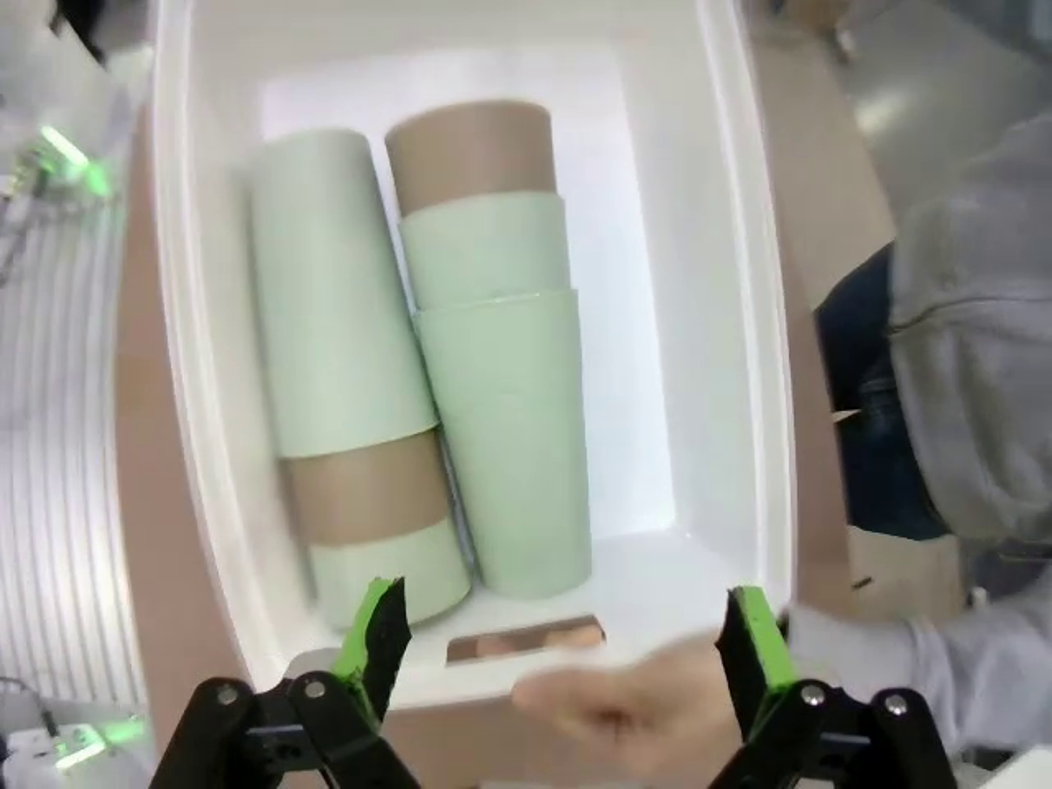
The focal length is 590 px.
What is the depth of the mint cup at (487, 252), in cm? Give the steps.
True size: about 4.6 cm
Edges: (479, 196), (494, 297)
Size in pixels = sqrt((494 - 479)^2 + (297 - 196)^2) = 102 px
Depth = focal length * true size / size in pixels = 590 * 4.6 / 102 = 26.6 cm
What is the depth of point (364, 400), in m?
0.26
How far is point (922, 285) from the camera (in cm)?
44.1
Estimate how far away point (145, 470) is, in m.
0.39
